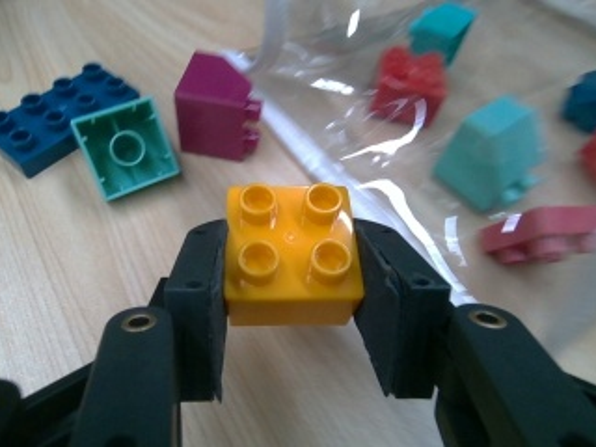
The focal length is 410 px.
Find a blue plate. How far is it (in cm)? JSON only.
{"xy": [53, 116], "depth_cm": 17.3}
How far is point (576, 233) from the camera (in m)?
0.13
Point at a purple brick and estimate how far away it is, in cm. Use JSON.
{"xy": [213, 105], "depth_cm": 16.1}
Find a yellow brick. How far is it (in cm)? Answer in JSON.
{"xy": [291, 254], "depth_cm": 9.4}
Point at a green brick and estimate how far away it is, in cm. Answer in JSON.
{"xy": [125, 148], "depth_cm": 15.9}
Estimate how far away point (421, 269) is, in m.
0.08
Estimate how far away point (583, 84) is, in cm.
20.9
